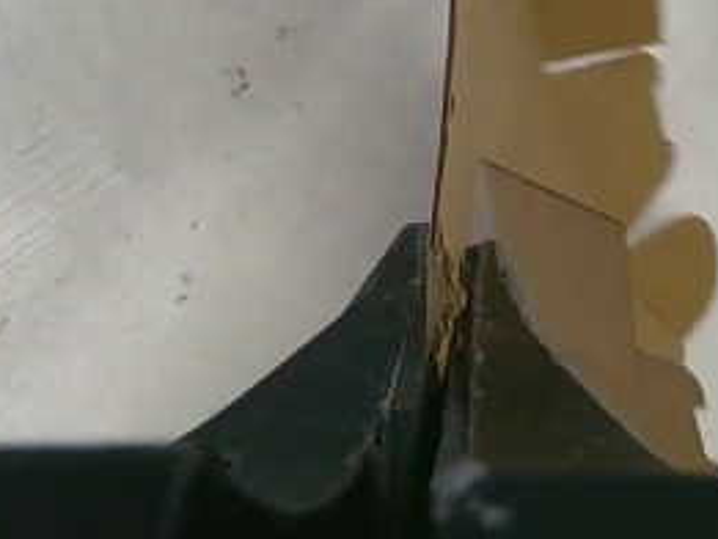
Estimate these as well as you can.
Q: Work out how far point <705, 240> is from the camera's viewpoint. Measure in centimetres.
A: Around 45.8 cm.
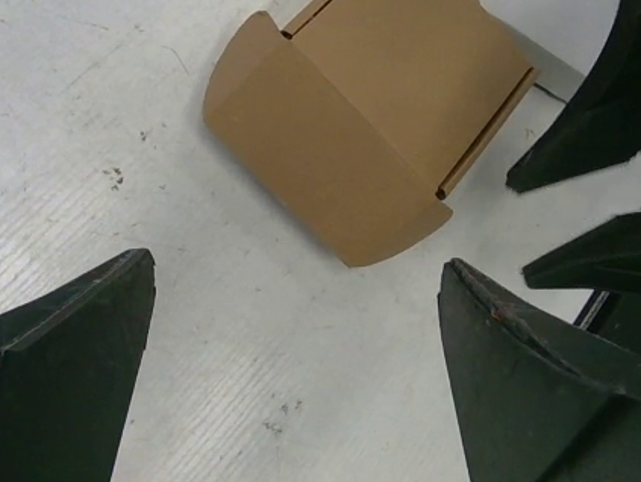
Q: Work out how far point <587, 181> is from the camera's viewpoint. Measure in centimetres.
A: Around 41.1 cm.
